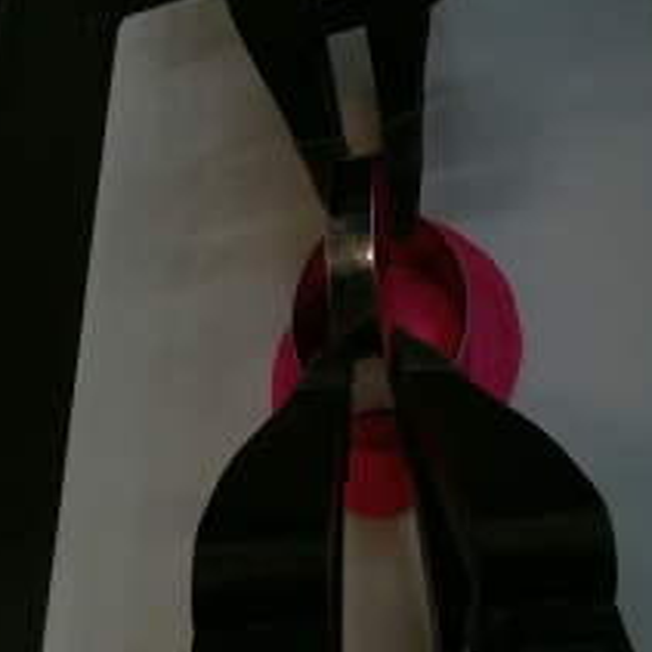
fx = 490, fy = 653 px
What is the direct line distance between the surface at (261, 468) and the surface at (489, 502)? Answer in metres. 0.040
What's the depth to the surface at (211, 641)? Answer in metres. 0.070
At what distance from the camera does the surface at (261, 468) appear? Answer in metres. 0.089
